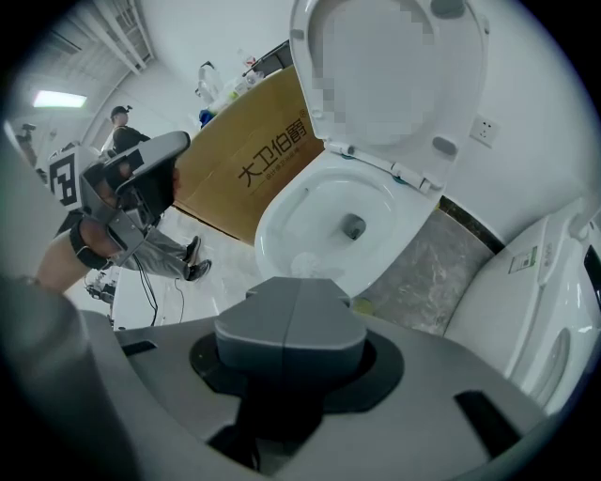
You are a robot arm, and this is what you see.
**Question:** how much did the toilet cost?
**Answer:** i can't tell the toilet's price from a photo.

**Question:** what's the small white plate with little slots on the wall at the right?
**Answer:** it's a wall power outlet.

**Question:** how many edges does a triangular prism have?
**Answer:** a triangular prism has nine edges.

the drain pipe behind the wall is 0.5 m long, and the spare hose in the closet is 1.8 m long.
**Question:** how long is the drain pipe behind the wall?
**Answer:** 0.5 m

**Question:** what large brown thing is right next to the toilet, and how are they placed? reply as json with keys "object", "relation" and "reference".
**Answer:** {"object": "cardboard box", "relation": "next to", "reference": "toilet"}

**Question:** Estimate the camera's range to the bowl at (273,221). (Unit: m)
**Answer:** 0.412

